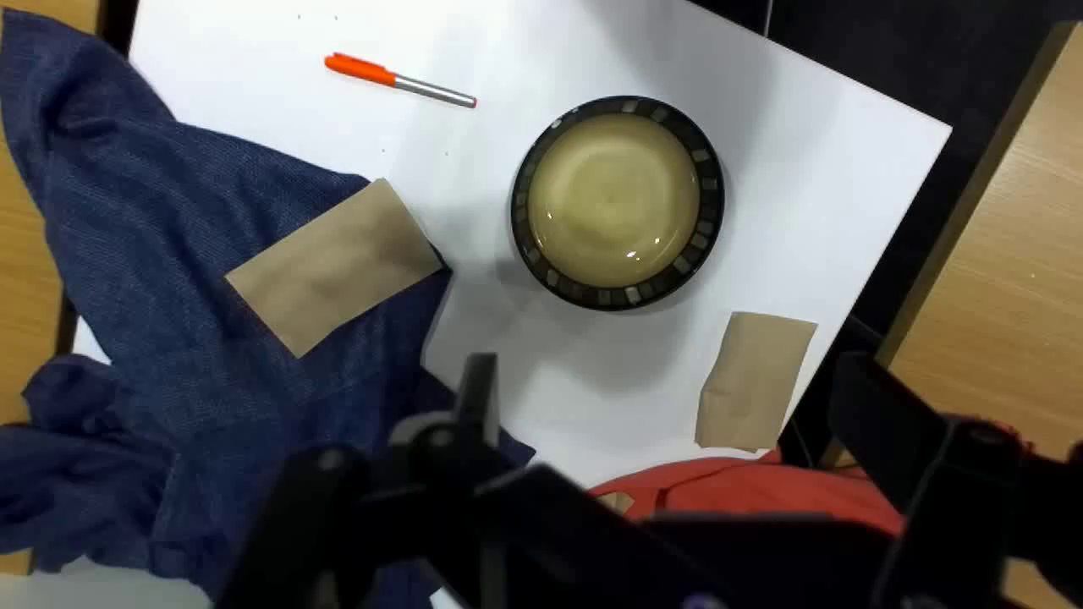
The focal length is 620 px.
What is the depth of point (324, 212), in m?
0.599
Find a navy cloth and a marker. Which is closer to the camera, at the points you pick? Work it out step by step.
Navy cloth: at (140, 463), depth ≈ 63.3 cm
Marker: at (351, 66), depth ≈ 56.0 cm
Comparison: 56.0 < 63.3
Closer to the camera: marker
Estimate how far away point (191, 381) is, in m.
0.578
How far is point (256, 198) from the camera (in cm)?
57.9
